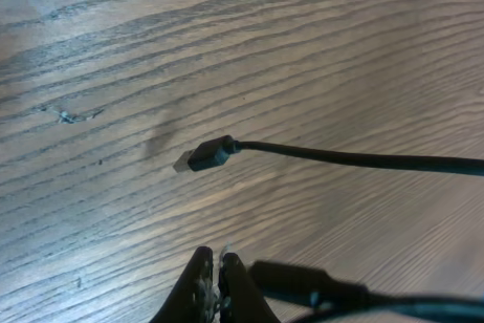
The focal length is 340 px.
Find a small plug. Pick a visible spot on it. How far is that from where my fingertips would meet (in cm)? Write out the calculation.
Where the fingertips would meet: pixel (218, 265), depth ≈ 9.5 cm
Small plug: pixel (194, 164), depth ≈ 20.3 cm
Forward = object depth - fingertip depth = 20.3 - 9.5 = 10.8 cm
Right of the fingertips ≈ -1.6 cm
Down from the fingertips ≈ -2.3 cm
Straight-line distance = √(forward² + right² + down²) = √(10.8² + (-1.6)² + (-2.3)²) = 11.2 cm
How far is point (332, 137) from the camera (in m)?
0.275
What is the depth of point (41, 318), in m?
0.179
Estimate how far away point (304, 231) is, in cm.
28.5
